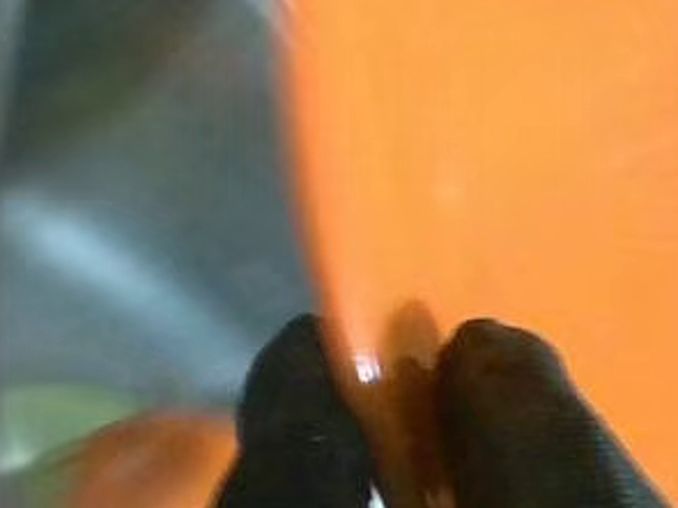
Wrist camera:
- What's the camera depth reading for pixel (598, 164)? Measure in mm. Answer in JSON.
- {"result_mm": 157}
- need distance pixel (116, 226) to pixel (598, 164)
Measure in mm. Answer in JSON.
- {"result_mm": 344}
- Can you tell how far pixel (150, 148) is from the camera? Measure in mm. Answer in JSON.
- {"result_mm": 441}
- what depth is pixel (40, 247) at
Measure in mm. Answer in JSON.
- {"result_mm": 442}
- Please report the distance between the lens and pixel (545, 387). Measure in mm. Answer in JSON.
- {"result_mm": 79}
- What depth does the camera see pixel (116, 226) at? Measure in mm. Answer in JSON.
- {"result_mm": 464}
- Depth reading at pixel (122, 258)? Measure in mm. Answer in JSON.
- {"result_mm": 475}
- please estimate depth for pixel (120, 189)
Measure in mm. Answer in JSON.
- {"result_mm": 451}
